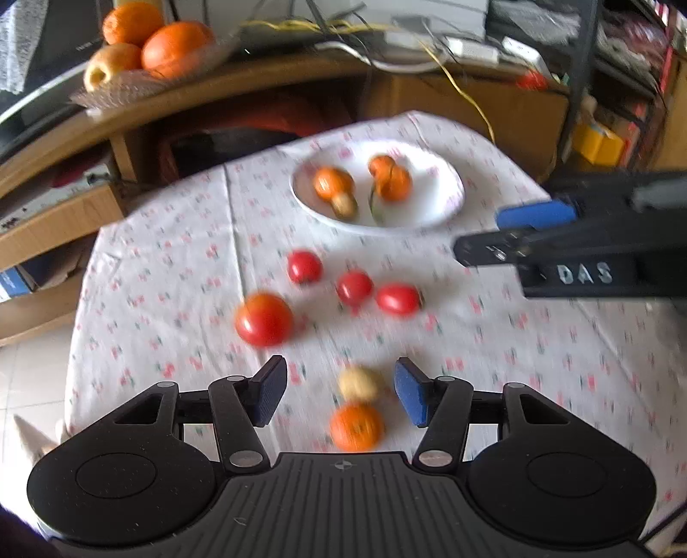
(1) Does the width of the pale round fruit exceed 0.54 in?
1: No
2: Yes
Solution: 2
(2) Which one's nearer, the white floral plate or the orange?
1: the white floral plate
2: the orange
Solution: 2
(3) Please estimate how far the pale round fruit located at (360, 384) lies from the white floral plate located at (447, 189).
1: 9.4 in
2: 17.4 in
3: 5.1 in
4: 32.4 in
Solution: 1
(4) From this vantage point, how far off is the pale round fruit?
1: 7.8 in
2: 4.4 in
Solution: 1
